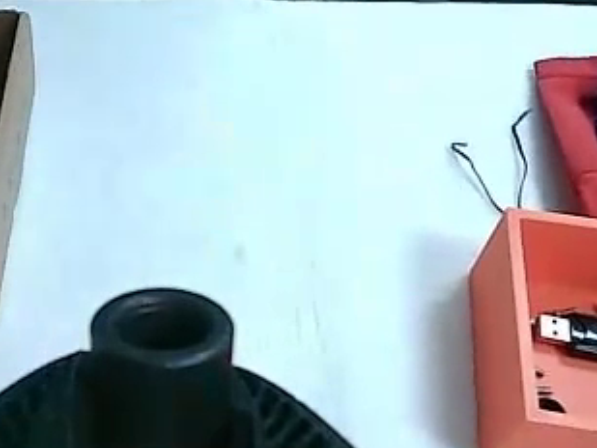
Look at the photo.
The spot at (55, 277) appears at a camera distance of 38.7 cm.
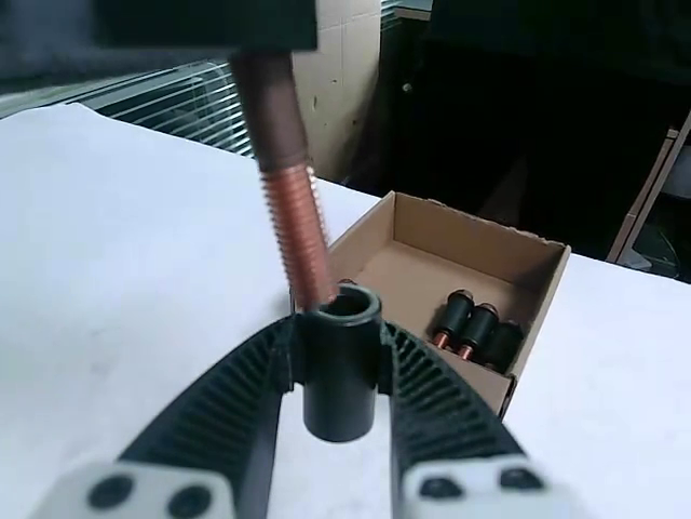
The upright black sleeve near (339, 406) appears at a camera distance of 12.9 cm.
